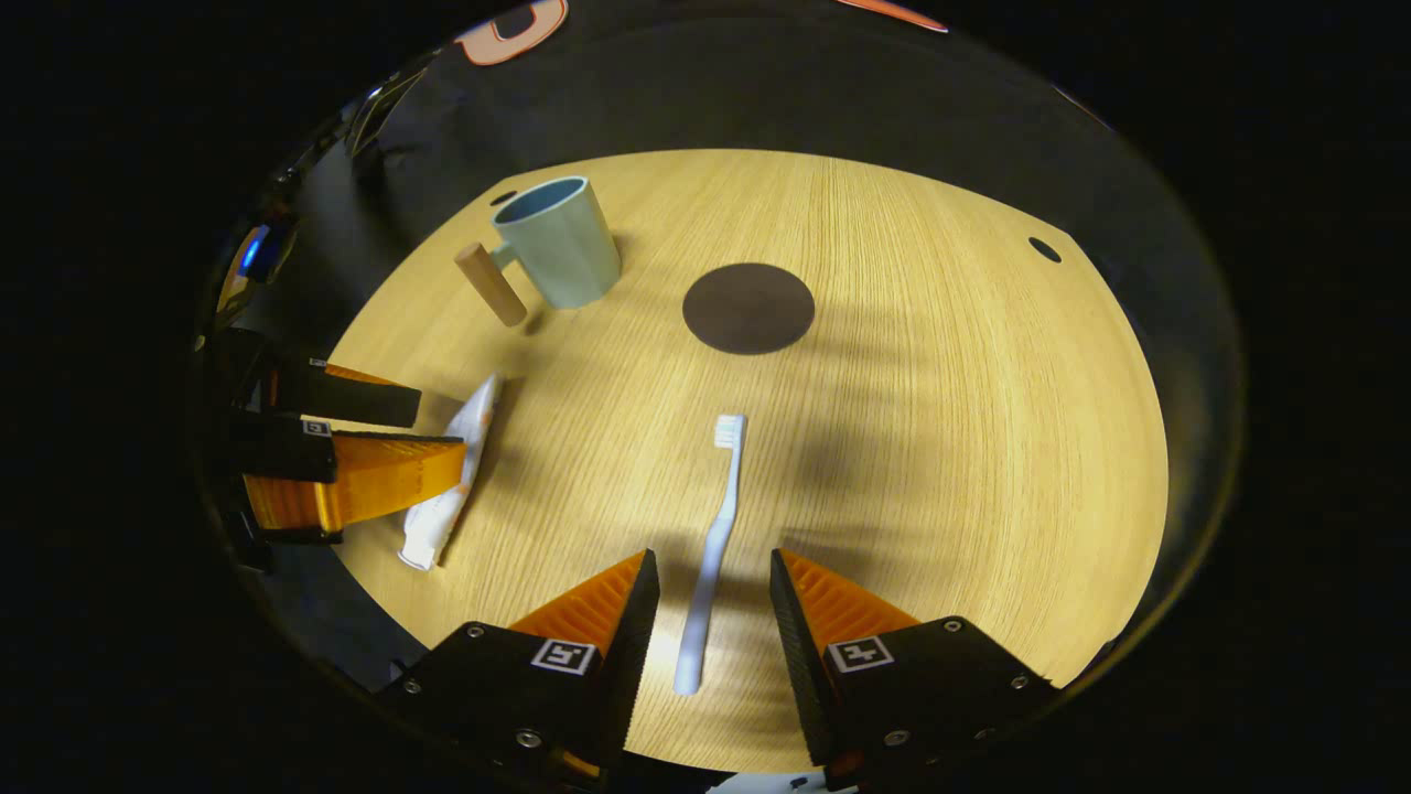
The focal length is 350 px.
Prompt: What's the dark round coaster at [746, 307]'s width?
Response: 9.5 centimetres

